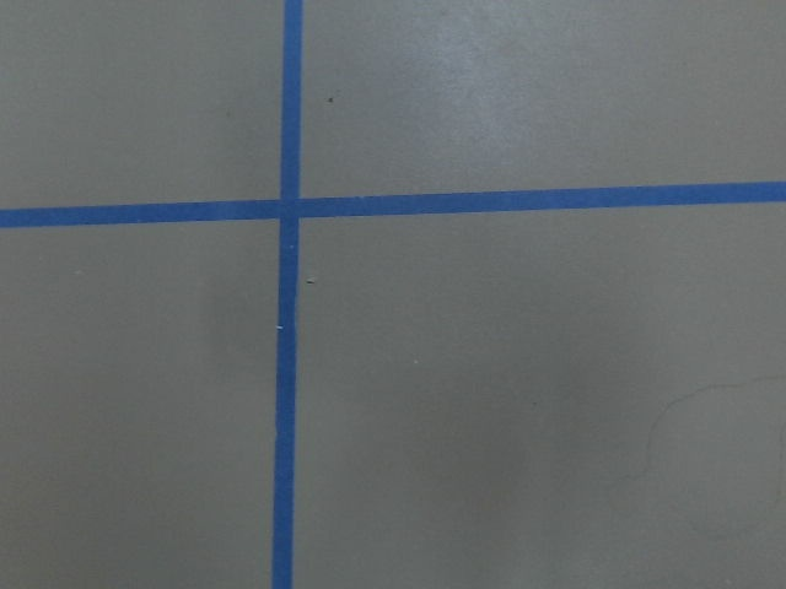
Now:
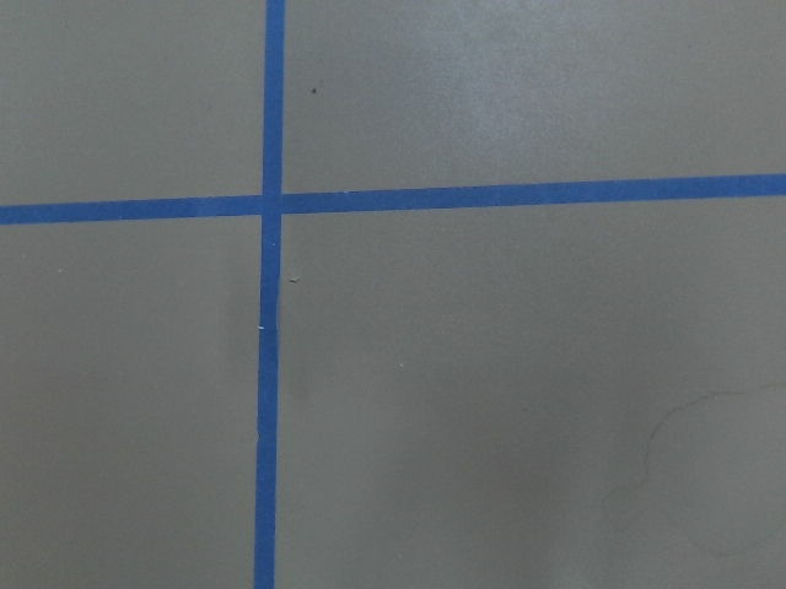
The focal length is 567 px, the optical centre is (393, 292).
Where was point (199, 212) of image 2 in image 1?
[218, 216]
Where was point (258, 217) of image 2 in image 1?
[276, 221]
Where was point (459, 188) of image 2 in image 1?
[471, 194]
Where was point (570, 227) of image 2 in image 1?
[576, 231]
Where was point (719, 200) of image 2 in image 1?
[713, 206]
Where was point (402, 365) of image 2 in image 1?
[417, 362]
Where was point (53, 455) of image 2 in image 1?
[71, 454]
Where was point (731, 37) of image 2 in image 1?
[723, 55]
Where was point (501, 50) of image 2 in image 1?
[510, 64]
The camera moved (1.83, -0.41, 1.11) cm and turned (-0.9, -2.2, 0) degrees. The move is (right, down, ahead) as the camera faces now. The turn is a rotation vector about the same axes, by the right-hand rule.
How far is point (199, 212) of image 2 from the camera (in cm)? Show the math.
In image 1: (218, 216)
Lens distortion: small
Corrected for the turn = (218, 216) rotated by (0.9, 2.2, 0) degrees = (241, 208)
Parallax in x = 241 - 199 = 42 px
Pixels from centre = 241 - 393 = -152 px
Depth = (focal length * move right - pixels from centre * move ahead) / parallax = (567 * 1.83 - (-152) * 1.11) / 42 = (1037.61 - (-168.72)) / 42 = 1206.33 / 42 = 28.7 cm
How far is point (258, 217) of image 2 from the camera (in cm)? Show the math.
In image 1: (276, 221)
Lens distortion: small
Corrected for the turn = (276, 221) rotated by (0.9, 2.2, 0) degrees = (298, 212)
Parallax in x = 298 - 258 = 40 px
Pixels from centre = 298 - 393 = -95 px
Depth = (focal length * move right - pixels from centre * move ahead) / parallax = (567 * 1.83 - (-95) * 1.11) / 40 = (1037.61 - (-105.45)) / 40 = 1143.06 / 40 = 28.6 cm
